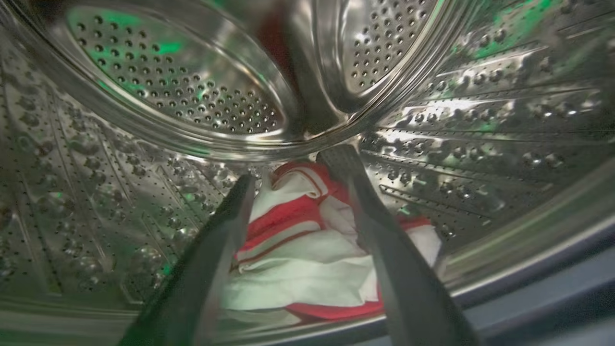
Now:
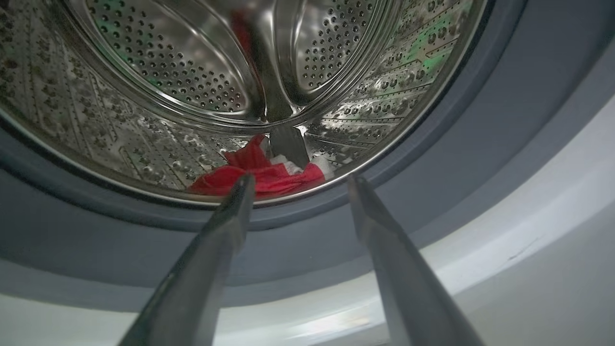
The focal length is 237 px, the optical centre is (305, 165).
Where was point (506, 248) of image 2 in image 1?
out of view
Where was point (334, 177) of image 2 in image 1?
[442, 274]
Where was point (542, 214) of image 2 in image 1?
out of view
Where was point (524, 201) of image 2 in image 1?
out of view
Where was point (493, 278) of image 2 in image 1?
out of view
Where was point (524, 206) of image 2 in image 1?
out of view
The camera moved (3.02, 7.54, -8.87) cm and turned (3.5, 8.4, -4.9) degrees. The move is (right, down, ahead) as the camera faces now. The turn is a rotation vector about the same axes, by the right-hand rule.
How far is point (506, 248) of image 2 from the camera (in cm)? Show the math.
Match in image 1: out of view, so can't triangulate
Depth ≈ 19.0 cm
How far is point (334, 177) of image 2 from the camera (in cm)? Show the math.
Match in image 1: (442, 274)
Lens distortion: small
Without the rotation = (442, 274) rotated by (-3.5, -8.4, 4.9) degrees = (393, 294)
Parallax in y = 294 − 177 = 117 px
Pixels from centre = 294 − 165 = 129 px
Depth = (focal length × move down − pixels from centre × move ahead) ÷ parallax = (237 × 7.54 − 129 × (-8.87)) ÷ 117 = (1786.98 − (-1144.23)) ÷ 117 = 2931.21 ÷ 117 = 25.1 cm
